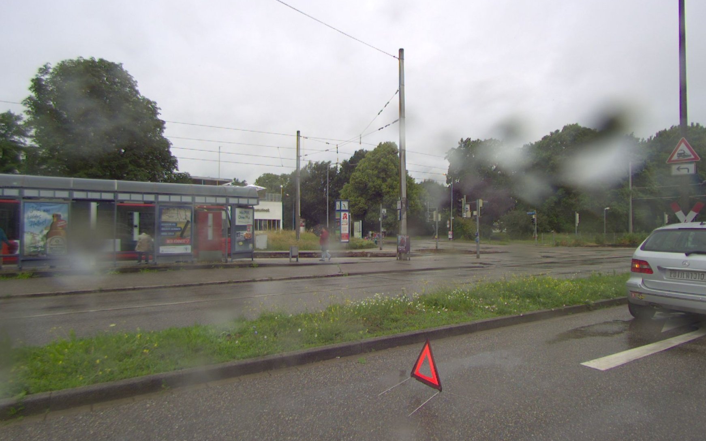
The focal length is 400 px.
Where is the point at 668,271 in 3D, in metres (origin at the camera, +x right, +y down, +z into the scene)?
(4.83, 0.74, 6.18)

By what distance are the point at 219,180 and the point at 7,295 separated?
46117 mm

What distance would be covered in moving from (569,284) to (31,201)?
15.6m

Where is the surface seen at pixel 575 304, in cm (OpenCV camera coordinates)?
(404, 147, 731)

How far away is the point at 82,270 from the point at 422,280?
11.7m

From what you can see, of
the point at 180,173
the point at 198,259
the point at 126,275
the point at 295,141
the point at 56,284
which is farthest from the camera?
the point at 180,173

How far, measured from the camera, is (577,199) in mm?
57560

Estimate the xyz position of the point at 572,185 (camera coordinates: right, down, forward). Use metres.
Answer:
(32.60, -5.02, 59.98)

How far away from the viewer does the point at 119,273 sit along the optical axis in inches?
537

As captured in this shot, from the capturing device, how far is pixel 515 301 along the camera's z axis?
7185mm

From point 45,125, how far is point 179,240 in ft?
114

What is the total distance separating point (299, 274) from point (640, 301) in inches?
401

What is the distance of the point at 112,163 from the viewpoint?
130ft

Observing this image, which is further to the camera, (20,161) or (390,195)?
(390,195)

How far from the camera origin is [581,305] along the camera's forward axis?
24.4 ft

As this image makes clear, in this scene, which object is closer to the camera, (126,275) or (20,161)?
(126,275)

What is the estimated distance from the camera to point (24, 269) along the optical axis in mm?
12381

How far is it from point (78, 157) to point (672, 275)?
4665cm

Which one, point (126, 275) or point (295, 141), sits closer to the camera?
point (126, 275)

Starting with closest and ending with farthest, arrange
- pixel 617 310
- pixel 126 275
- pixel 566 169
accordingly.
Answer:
1. pixel 617 310
2. pixel 126 275
3. pixel 566 169

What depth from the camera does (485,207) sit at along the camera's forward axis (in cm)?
5775

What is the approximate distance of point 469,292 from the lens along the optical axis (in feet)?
25.2

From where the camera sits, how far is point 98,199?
13835 millimetres
